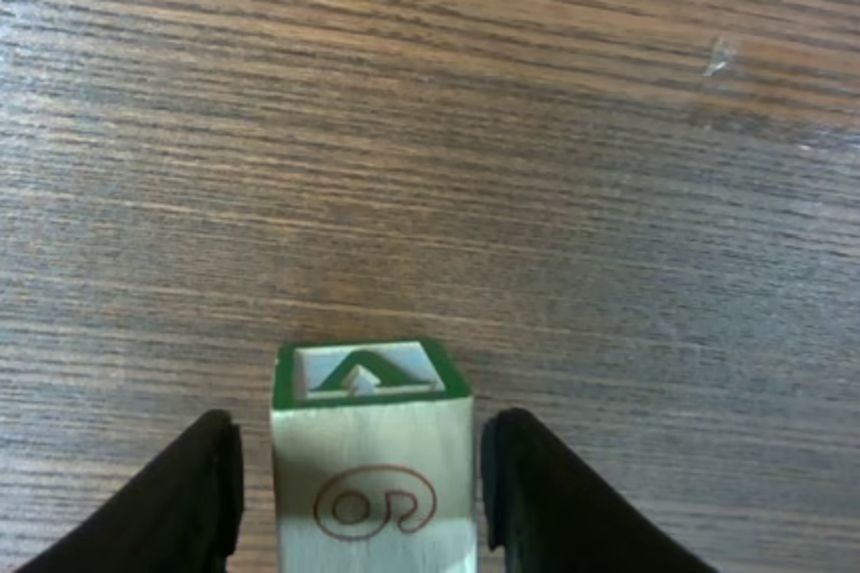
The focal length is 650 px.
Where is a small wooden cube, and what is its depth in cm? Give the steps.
Position in the image: (374, 400)
Edges: (274, 459), (474, 455)
Span in pixels = √((474 - 274)² + (459 - 455)²) = 200 px
Actual span ≈ 2.9 cm
Depth = focal length · actual span / span in pixels = 650 · 2.9 / 200 = 9.4 cm
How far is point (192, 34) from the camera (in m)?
0.11
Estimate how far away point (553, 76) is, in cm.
12.0
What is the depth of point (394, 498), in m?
0.09
